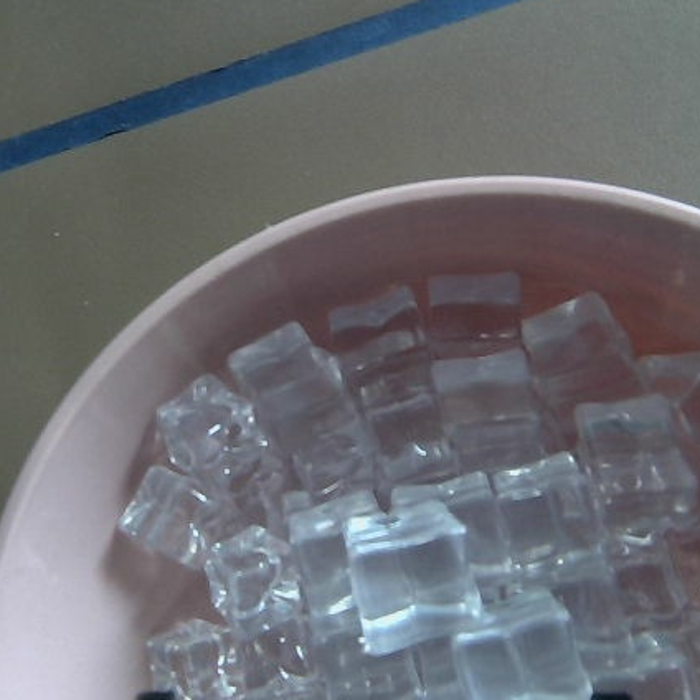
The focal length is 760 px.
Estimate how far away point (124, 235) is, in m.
0.250
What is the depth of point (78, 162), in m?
0.252
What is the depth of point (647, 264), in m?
0.160
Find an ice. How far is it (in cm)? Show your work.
Location: (416, 593)
Endpoints: (396, 509), (425, 637)
Size in the image = √((425 − 396)² + (637 − 509)²) = 131 px
Real size ≈ 2.8 cm
Depth = focal length × real size ÷ size in the image = 760 × 2.8 ÷ 131 = 16.2 cm
